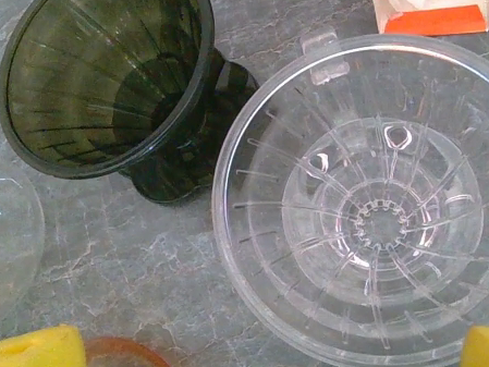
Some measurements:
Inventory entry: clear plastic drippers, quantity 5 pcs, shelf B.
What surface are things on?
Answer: A grey, stone-patterned surface
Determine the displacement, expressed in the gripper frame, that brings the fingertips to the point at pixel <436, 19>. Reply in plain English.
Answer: 8.5 centimetres right, 5.5 centimetres up and 16.5 centimetres forward, relative to the hand.
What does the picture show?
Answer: A dark green dripper and a clear ribbed dripper sit on a grey surface, with yellow gripper fingers at the bottom edge.
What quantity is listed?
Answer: 5 pcs
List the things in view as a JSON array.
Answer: ["dark green translucent ribbed dripper", "clear ribbed plastic dripper", "white and orange item", "clear rounded object at the left edge", "reddish-brown curved object at the bottom edge", "yellow gripper fingers"]
